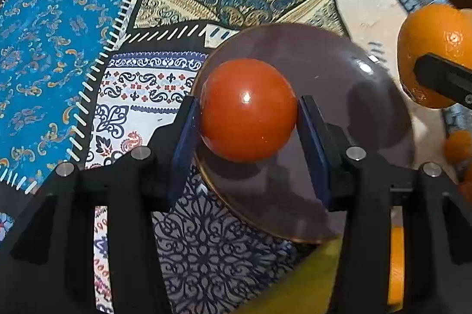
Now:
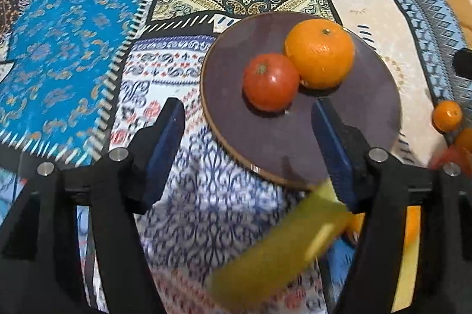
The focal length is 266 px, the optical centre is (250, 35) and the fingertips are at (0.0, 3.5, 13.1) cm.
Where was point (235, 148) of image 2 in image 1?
[226, 194]
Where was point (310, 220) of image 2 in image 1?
[318, 271]
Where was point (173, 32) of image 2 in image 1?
[157, 45]
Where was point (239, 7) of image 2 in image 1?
[236, 16]
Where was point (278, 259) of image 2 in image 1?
out of view
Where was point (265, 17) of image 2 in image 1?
[266, 30]
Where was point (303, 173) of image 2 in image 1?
[306, 218]
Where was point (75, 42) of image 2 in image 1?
[47, 51]
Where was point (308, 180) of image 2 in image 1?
[312, 228]
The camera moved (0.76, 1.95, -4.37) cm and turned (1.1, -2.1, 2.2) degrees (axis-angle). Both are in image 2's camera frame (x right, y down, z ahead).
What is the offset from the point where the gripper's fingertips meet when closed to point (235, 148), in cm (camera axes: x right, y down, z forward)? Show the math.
Same point in image 1: (226, 194)
Lens distortion: too large to triangulate
Estimated depth ~ 18.1 cm
Right of the camera ~ -1.1 cm
Down from the camera ~ 8.3 cm
From the fingertips = (right, down, depth) - fingertips = (-1.1, 8.3, 18.1) - (0.0, 3.5, 13.1) = (-1.1, 4.8, 5.0) cm
Between the fingers? no
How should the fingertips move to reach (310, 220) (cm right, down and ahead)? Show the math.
Same point in image 1: (318, 271)
Lens distortion: too large to triangulate
Estimated depth ~ 13.0 cm
Right of the camera ~ 3.7 cm
Down from the camera ~ 11.3 cm
From the fingertips = (right, down, depth) - fingertips = (3.7, 11.3, 13.0) - (0.0, 3.5, 13.1) = (3.7, 7.8, -0.1) cm
Between the fingers? no
